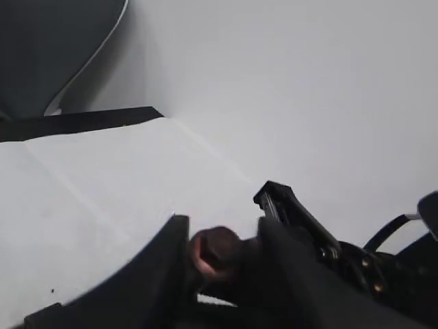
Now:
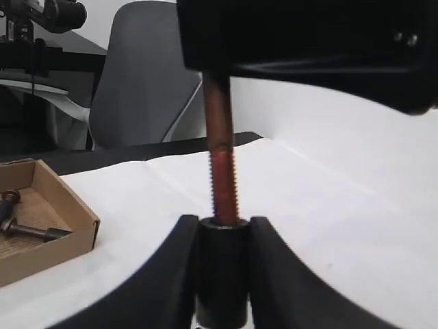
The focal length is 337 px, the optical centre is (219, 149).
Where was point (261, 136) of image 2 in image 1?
[160, 114]
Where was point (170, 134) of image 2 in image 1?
[61, 97]
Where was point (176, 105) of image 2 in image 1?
[70, 67]
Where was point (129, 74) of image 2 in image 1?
[15, 17]
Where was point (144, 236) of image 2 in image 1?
[13, 238]
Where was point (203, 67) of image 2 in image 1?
moved
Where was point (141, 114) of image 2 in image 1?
[27, 68]
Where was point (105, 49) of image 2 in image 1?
out of view
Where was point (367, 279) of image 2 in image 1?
hidden
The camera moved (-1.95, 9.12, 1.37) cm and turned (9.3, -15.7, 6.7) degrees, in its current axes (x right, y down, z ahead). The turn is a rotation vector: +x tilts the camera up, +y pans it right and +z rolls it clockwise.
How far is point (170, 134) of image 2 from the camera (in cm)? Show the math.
Match in image 1: (61, 97)
Lens distortion: small
Corrected for the turn = (61, 97) rotated by (-9.3, 15.7, -6.7) degrees = (162, 166)
Shift in y = 166 − 134 = 32 px
Pixels from centre = 166 − 149 = 17 px
Depth = (focal length × move down − pixels from centre × move ahead) / shift = (337 × 9.12 − 17 × 1.37) / 32 = (3073.44 − 23.29) / 32 = 3050.15 / 32 = 95.3 cm
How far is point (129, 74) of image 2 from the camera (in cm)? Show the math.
Match in image 1: (15, 17)
Lens distortion: small
Corrected for the turn = (15, 17) rotated by (-9.3, 15.7, -6.7) degrees = (122, 104)
Shift in y = 104 − 74 = 30 px
Pixels from centre = 104 − 149 = -45 px
Depth = (focal length × move down − pixels from centre × move ahead) / shift = (337 × 9.12 − (-45) × 1.37) / 30 = (3073.44 − (-61.65)) / 30 = 3135.09 / 30 = 104.5 cm
